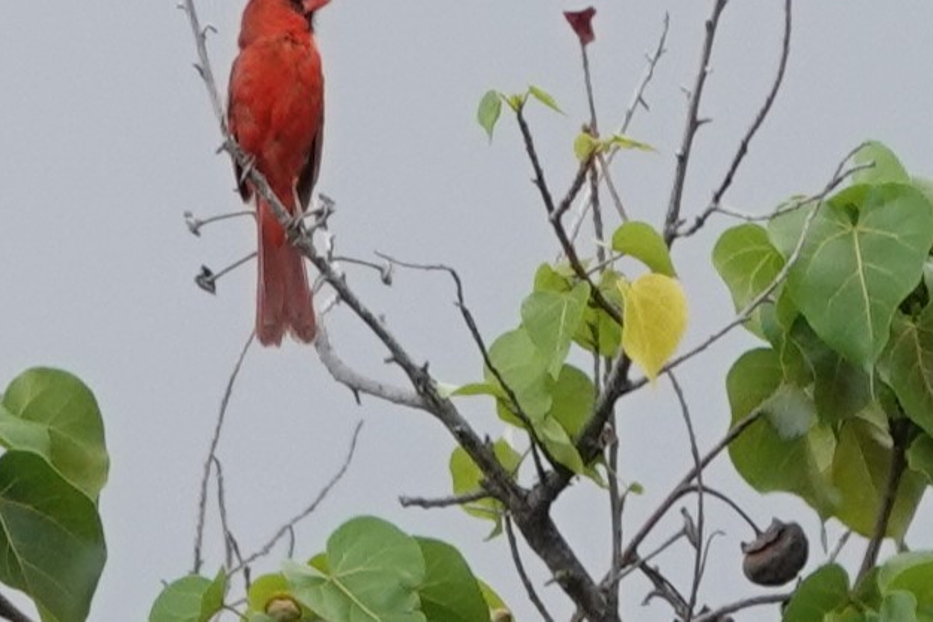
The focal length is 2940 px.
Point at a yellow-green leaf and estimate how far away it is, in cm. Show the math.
Position in the image: (653, 319)
Edge pixels: (649, 376), (656, 273)
Span in pixels = sqrt((656 - 649)^2 + (376 - 273)^2) = 103 px
Actual span ≈ 5.2 cm
Distance = focal length * actual span / span in pixels = 2940 * 5.2 / 103 = 148.4 cm
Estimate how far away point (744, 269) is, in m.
1.554
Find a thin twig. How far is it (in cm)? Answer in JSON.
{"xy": [757, 115], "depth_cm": 152.4}
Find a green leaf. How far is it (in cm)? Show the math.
Position in the image: (768, 442)
Edge pixels: (738, 358), (824, 516)
Span in pixels = sqrt((824 - 738)^2 + (516 - 358)^2) = 180 px
Actual span ≈ 9.8 cm
Distance = focal length * actual span / span in pixels = 2940 * 9.8 / 180 = 160.1 cm
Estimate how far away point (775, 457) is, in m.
1.598
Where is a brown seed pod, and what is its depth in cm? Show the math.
Position in the image: (775, 554)
Edge pixels: (748, 579), (802, 530)
Span in pixels = sqrt((802 - 748)^2 + (579 - 530)^2) = 73 px
Actual span ≈ 3.9 cm
Distance = focal length * actual span / span in pixels = 2940 * 3.9 / 73 = 157.1 cm
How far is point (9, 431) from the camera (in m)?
1.485
